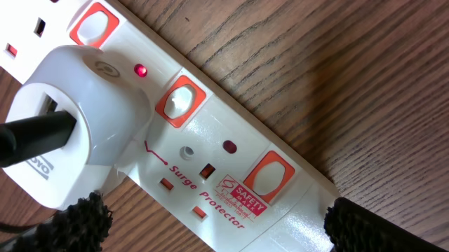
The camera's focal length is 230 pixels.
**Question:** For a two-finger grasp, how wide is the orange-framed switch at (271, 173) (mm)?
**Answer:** 20 millimeters.

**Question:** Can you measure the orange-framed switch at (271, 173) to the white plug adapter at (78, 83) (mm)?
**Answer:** 85 millimeters.

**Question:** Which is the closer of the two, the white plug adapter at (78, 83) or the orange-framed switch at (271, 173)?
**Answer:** The white plug adapter.

